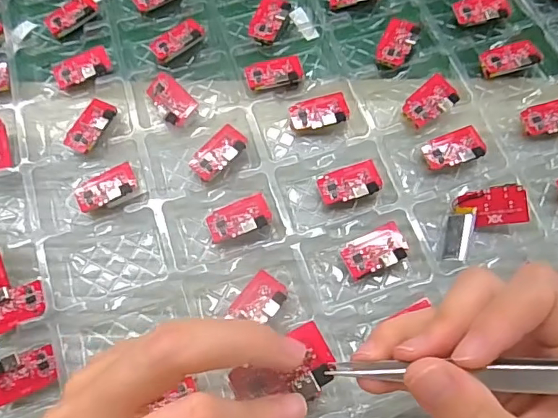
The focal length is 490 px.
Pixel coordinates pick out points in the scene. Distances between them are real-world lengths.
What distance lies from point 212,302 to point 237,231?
0.041 meters

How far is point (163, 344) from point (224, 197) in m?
0.156

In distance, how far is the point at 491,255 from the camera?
0.277m

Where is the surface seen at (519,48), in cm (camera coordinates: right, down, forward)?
(15.4, -10.2, 31.5)

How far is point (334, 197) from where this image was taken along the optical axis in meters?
0.285

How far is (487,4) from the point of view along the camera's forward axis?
331mm

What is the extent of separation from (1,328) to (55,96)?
14.9 centimetres

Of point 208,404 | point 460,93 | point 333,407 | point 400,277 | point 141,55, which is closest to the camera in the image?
point 208,404

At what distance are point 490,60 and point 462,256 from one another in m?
0.134

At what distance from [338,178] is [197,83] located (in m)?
0.115

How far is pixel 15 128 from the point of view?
11.76 inches

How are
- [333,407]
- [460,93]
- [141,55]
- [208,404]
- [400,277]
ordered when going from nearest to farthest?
[208,404]
[333,407]
[400,277]
[460,93]
[141,55]

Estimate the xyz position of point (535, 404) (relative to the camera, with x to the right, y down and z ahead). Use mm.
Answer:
(85, 65, 164)

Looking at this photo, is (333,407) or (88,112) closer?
(333,407)

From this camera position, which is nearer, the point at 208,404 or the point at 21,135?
the point at 208,404

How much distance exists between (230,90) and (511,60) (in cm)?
17.9

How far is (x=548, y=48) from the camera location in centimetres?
31.7

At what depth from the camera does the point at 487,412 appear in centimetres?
15.0

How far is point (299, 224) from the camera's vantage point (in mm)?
287

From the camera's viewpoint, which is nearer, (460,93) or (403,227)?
(403,227)

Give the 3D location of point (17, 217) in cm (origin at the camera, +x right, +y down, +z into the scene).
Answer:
(-15.2, 0.5, 28.8)

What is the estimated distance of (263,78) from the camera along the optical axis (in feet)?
1.032

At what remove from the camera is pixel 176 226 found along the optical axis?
0.947ft
